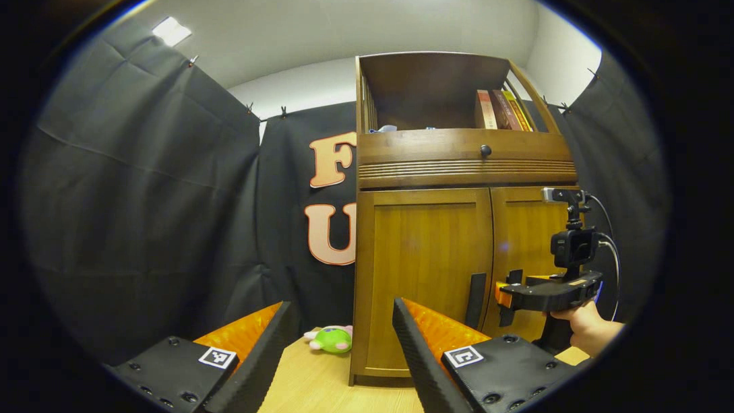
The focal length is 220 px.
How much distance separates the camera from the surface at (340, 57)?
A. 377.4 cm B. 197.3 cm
B.

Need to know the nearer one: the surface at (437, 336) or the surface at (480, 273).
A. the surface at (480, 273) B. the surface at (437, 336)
B.

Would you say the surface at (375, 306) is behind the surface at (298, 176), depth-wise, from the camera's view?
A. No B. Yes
A.

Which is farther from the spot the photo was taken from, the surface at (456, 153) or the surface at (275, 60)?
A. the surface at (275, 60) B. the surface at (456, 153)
A.

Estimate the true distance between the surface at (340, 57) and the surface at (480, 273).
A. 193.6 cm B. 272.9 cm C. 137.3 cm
B.

